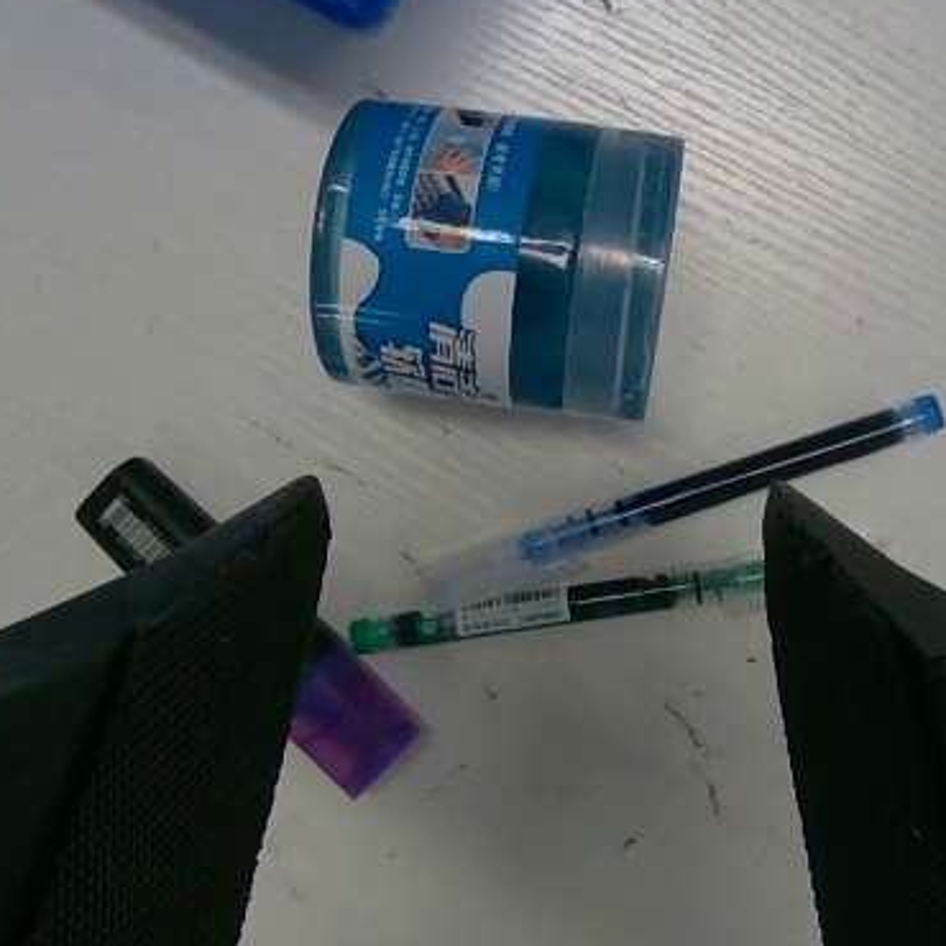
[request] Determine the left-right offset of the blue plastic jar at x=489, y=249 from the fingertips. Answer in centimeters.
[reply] left: 1.2 cm
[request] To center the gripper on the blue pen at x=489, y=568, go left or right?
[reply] left
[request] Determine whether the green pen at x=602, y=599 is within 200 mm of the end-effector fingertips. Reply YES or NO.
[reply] YES
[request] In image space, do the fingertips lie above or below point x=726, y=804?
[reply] above
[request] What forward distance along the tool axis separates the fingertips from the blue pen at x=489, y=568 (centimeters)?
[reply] 4.8 cm
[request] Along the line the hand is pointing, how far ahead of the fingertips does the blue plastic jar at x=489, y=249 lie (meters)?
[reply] 0.062 m
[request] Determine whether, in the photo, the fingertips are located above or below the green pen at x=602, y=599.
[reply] above
